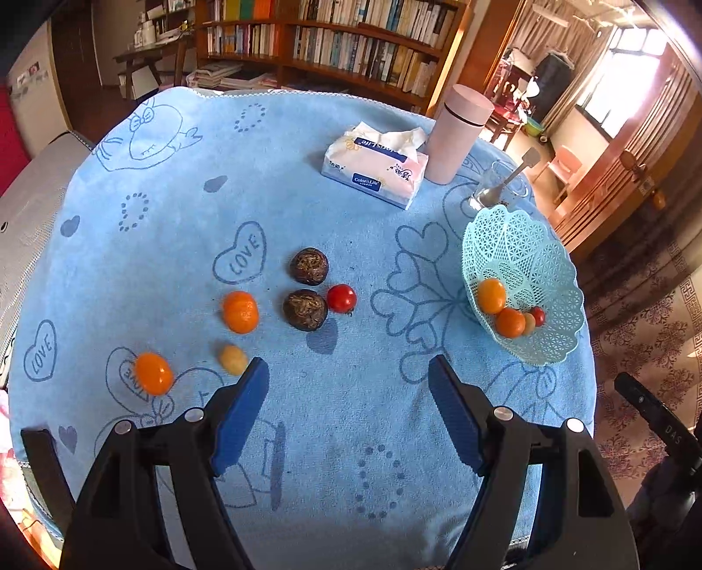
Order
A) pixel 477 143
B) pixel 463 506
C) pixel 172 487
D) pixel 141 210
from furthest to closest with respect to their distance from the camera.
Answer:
pixel 477 143 > pixel 141 210 > pixel 463 506 > pixel 172 487

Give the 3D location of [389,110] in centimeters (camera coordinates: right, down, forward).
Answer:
(7.6, -33.3, 42.0)

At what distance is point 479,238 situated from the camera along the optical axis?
0.321m

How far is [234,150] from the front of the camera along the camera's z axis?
34.6 centimetres

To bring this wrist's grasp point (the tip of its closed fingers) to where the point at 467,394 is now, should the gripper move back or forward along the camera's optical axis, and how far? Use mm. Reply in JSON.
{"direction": "back", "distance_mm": 46}

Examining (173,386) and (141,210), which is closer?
(173,386)

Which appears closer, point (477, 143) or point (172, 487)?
point (172, 487)

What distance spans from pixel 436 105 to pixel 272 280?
4.268 ft

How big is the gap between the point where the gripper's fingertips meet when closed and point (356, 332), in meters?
0.138

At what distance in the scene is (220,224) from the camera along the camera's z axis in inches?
11.40

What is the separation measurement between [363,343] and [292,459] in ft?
0.435

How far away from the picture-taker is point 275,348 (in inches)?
9.72

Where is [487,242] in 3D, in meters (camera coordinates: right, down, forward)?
(0.189, -0.064, 0.331)

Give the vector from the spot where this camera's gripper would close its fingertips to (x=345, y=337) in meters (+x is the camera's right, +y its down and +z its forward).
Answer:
(-0.003, 0.013, 0.134)

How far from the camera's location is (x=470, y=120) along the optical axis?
0.899 feet

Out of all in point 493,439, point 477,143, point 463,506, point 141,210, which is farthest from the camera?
point 477,143

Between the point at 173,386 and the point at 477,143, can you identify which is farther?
the point at 477,143

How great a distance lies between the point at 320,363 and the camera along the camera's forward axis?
0.817ft

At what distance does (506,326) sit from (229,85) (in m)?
1.911

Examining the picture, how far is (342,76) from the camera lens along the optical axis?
0.988 metres

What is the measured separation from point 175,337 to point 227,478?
0.478ft

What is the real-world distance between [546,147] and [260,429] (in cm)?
457.5

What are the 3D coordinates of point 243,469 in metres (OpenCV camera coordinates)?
(-0.093, 0.161, 0.189)

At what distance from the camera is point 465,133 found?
29.7 centimetres

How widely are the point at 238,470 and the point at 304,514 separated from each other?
72mm

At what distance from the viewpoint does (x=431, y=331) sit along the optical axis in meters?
0.281

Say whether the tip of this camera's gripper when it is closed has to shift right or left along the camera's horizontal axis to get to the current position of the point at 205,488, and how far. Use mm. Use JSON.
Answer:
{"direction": "left", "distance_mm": 35}
